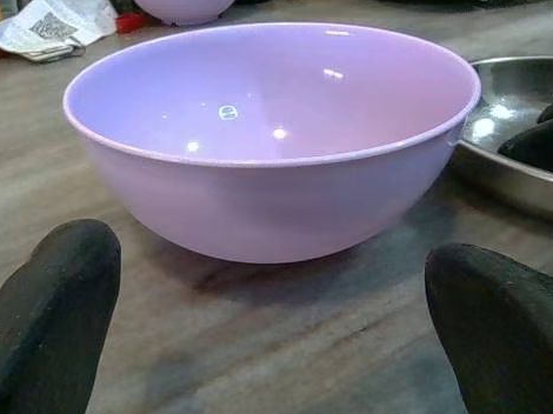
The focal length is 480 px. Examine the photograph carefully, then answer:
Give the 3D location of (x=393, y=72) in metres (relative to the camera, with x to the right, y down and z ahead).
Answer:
(0.049, -0.057, 0.206)

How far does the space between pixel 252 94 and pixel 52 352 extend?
7.33 inches

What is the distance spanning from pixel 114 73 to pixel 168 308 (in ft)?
0.328

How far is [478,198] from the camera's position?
0.218 metres

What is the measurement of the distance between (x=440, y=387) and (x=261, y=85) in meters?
0.156

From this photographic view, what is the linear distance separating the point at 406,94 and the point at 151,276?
0.126m

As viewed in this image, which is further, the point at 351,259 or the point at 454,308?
the point at 351,259

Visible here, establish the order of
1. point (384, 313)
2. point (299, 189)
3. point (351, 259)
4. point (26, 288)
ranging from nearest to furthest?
point (26, 288) → point (299, 189) → point (384, 313) → point (351, 259)

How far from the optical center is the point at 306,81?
229 millimetres

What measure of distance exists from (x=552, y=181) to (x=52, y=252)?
170 mm

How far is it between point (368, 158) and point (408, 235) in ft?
0.288

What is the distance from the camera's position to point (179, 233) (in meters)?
0.146

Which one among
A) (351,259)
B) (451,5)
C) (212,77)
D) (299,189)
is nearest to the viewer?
(299,189)

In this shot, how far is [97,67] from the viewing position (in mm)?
183

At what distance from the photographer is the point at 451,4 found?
0.549 metres

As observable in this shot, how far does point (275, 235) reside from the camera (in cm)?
13.6

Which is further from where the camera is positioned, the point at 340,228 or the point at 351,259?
the point at 351,259

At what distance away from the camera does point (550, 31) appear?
442mm

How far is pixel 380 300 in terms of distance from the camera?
16.7 cm

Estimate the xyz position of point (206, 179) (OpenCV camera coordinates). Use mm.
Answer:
(-18, -7, 118)

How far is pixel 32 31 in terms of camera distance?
0.445m

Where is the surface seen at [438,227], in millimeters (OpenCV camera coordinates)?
(66, 9, 201)

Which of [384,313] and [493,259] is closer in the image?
[493,259]
